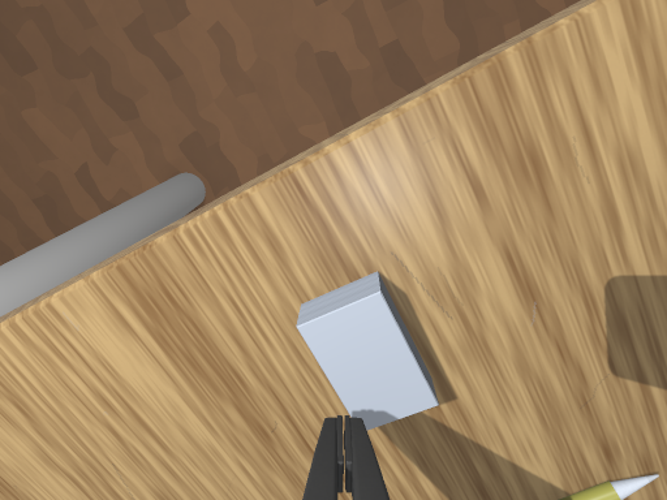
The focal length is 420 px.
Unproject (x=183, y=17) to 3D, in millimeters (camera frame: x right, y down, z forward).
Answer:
(-336, -520, 941)

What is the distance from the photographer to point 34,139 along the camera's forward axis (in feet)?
3.45

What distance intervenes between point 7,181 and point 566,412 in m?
1.34

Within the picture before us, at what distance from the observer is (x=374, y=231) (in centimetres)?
13.5

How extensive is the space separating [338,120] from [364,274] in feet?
3.03

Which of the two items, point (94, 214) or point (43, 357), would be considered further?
point (94, 214)

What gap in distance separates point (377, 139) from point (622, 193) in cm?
7.6

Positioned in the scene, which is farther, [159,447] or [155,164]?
[155,164]

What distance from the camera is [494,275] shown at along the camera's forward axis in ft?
0.46

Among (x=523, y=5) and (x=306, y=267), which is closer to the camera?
(x=306, y=267)

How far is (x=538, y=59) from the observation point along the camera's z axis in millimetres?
115

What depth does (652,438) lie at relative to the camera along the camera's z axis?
16.1 centimetres

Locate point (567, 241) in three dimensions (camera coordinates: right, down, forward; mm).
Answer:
(74, -3, 134)

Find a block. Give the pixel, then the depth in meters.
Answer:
(368, 352), 0.134 meters

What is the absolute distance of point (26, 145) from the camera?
41.66 inches

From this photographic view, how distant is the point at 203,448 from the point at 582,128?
0.584 feet

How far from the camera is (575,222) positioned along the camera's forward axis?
13.2 centimetres

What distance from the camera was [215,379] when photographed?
6.26 inches
